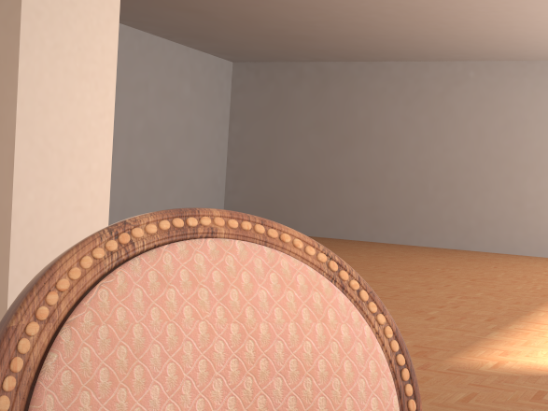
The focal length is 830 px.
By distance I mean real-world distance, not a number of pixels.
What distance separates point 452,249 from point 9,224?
571 inches

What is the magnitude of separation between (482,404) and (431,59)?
47.6ft

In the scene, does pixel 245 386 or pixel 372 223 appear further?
pixel 372 223

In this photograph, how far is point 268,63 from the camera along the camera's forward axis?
19690 millimetres

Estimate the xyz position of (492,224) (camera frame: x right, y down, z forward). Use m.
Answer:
(4.59, 0.40, 17.19)

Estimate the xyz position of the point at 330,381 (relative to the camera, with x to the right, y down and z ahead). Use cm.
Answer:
(5, 15, 68)

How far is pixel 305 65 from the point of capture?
1925 cm

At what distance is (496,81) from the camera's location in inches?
678

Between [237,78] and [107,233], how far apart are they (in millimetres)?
19680

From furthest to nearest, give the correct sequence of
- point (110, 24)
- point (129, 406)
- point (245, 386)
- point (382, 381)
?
point (110, 24), point (382, 381), point (245, 386), point (129, 406)

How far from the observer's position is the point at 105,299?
0.61 meters

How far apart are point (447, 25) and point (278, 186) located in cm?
658

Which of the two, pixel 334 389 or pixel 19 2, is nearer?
pixel 334 389

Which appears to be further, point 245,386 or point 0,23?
point 0,23

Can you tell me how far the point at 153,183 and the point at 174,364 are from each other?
1717 cm

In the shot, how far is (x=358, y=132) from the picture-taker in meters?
18.6

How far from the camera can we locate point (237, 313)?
65 cm

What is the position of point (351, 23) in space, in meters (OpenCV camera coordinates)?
(1.37, -3.19, 14.68)

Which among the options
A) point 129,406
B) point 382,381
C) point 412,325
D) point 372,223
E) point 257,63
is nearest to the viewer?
point 129,406

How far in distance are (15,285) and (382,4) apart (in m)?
10.4

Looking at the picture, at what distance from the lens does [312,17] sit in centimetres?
1440

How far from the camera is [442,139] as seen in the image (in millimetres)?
17721

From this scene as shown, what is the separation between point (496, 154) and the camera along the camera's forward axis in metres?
17.2
